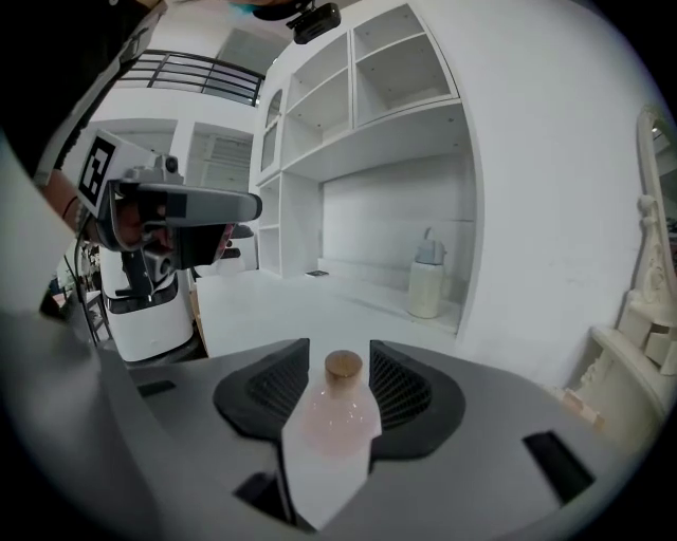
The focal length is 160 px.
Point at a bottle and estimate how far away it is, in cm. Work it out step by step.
Position in the image: (426, 279)
Edges: (410, 271), (443, 275)
Apparent size = √((443 - 410)² + (275 - 271)²) = 33 px
Physical size ≈ 7.7 cm
Distance = focal length · physical size / apparent size = 160 · 7.7 / 33 = 37.3 cm
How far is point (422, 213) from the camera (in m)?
0.528
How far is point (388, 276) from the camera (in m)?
0.629
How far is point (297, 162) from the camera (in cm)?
56.4
